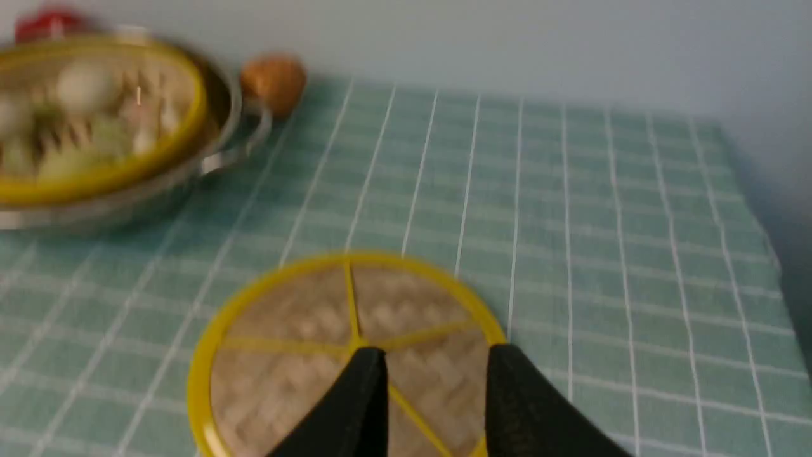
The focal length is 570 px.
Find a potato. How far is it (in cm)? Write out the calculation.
Location: (271, 77)
Edges: (253, 60), (299, 98)
Span in pixels = √((299 - 253)² + (98 - 60)²) = 60 px
Physical span ≈ 5.2 cm
Depth = focal length · physical span / span in pixels = 570 · 5.2 / 60 = 49.4 cm
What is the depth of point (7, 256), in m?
0.426
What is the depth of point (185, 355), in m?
0.386
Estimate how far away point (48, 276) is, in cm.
41.7
